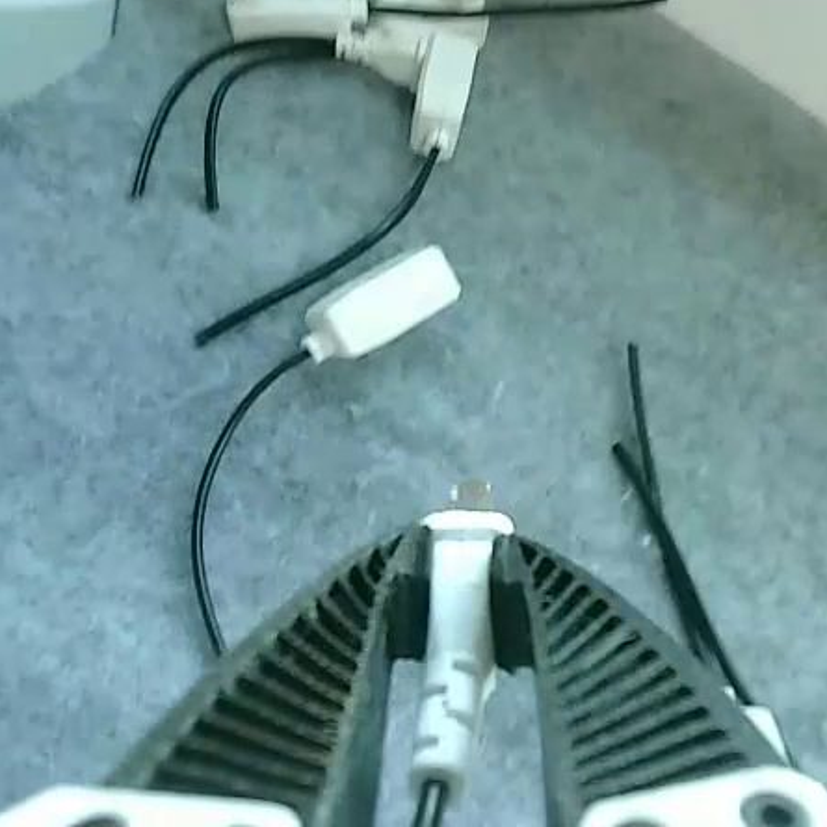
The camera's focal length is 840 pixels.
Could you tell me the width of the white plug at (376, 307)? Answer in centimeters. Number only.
2.3
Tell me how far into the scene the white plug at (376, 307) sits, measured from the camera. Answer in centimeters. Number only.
27.8
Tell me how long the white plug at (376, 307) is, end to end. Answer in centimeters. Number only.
5.7
